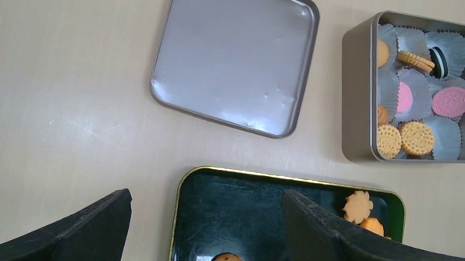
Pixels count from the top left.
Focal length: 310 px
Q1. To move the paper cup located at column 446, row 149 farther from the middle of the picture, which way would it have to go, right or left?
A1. right

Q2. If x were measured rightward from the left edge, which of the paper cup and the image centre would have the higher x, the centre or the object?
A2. the object

